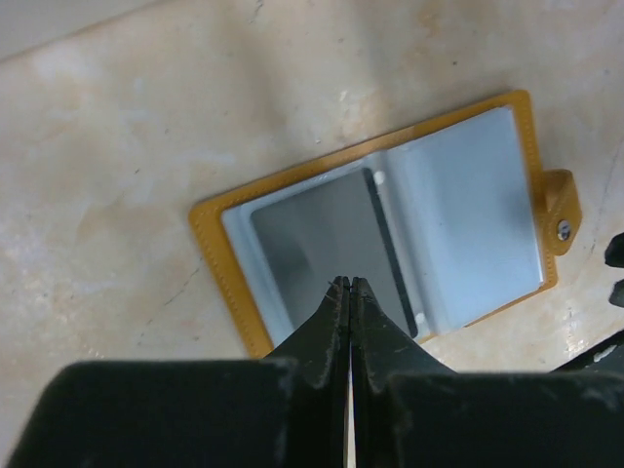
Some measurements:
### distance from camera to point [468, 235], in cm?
about 18.9 cm

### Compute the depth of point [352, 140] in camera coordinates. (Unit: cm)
about 17.9 cm

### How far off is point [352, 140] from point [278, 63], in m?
about 0.042 m

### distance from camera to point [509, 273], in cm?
about 19.9 cm

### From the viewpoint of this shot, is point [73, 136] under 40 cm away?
yep

